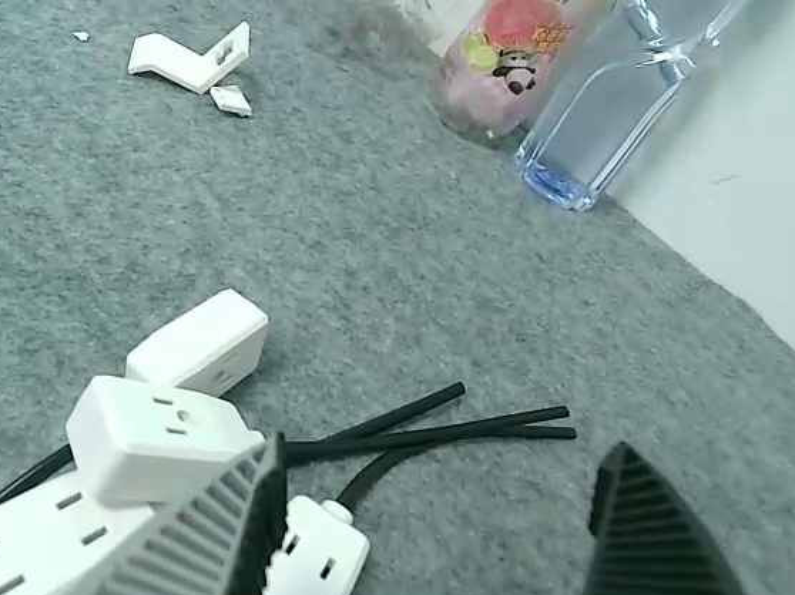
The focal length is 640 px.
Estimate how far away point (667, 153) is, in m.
0.338
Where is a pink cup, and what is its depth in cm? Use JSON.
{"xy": [510, 41], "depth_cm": 31.3}
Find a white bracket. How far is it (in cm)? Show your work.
Location: (193, 56)
Edge pixels: (127, 69), (249, 54)
Size in pixels = sqrt((249 - 127)^2 + (69 - 54)^2) = 123 px
Physical size ≈ 5.2 cm
Depth = focal length * physical size / size in pixels = 640 * 5.2 / 123 = 27.1 cm
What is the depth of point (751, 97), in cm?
30.6
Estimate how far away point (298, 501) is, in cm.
17.0
